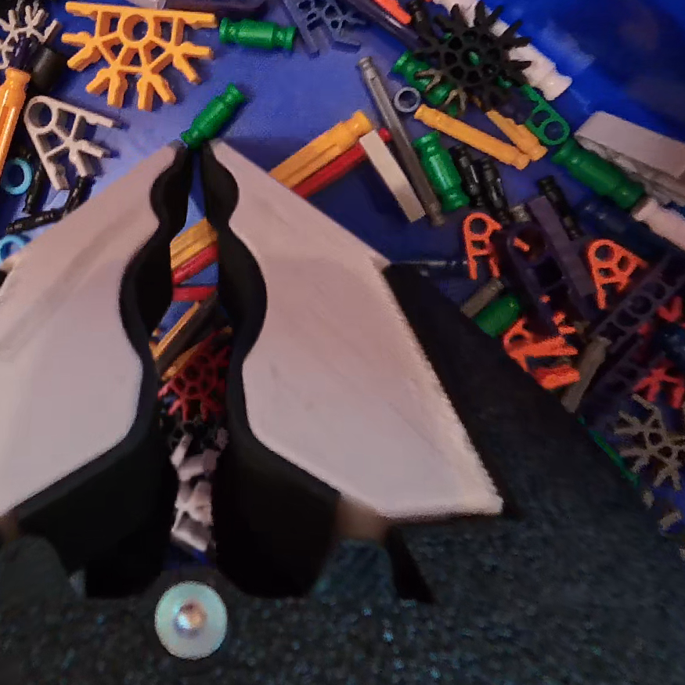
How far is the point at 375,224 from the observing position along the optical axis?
0.15m

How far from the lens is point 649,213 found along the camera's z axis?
14.1 centimetres

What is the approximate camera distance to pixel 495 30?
132 mm

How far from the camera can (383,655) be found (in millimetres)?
57

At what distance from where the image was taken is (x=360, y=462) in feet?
0.24

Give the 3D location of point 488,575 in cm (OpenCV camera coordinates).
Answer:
(1.2, 2.0, 6.8)

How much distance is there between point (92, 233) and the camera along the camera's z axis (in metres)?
0.10

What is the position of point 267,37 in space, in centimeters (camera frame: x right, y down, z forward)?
(-1.7, -6.9, 13.1)

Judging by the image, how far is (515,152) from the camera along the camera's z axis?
13.9cm

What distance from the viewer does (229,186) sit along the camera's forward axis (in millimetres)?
112
